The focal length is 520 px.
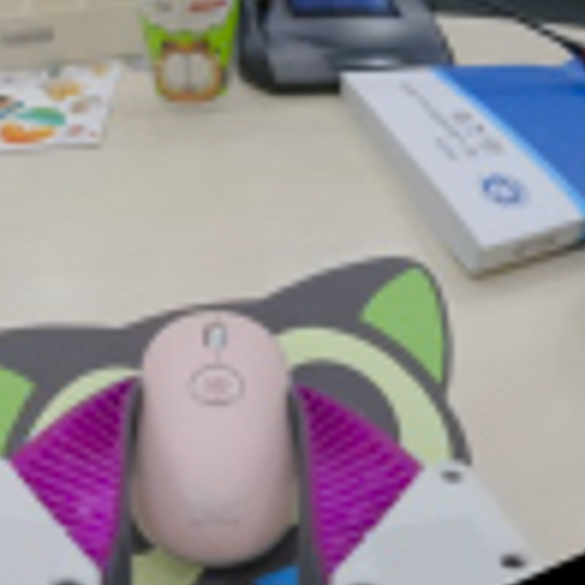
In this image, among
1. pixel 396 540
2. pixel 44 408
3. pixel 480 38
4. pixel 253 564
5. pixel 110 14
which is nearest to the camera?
pixel 396 540

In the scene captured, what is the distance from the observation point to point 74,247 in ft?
0.912

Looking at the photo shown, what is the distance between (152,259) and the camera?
10.93 inches

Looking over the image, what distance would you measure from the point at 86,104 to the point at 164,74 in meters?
0.078

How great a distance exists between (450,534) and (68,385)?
0.600 feet

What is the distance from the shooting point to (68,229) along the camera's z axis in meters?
0.287

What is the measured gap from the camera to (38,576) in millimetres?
70

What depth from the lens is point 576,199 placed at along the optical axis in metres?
0.293

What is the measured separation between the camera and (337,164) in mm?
347

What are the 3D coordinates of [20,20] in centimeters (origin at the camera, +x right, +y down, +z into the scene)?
(-24.8, -24.4, 38.6)

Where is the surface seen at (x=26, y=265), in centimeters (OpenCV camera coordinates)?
(-14.6, -1.1, 26.4)

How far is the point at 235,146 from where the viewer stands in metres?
0.354

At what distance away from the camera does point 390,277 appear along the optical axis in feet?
0.914

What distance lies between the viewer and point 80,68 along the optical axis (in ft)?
1.387

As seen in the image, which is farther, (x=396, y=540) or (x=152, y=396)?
(x=152, y=396)

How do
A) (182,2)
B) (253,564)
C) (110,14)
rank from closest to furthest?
1. (253,564)
2. (182,2)
3. (110,14)

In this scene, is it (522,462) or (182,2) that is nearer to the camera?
(522,462)

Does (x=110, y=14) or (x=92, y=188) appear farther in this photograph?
(x=110, y=14)

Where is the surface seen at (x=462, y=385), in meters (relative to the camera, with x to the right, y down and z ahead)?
(0.081, 0.046, 0.239)

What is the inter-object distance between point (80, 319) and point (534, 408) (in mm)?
226

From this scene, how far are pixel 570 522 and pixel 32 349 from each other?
26.3 cm

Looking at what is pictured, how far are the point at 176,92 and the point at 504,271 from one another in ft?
0.867

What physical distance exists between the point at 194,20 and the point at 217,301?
201 mm
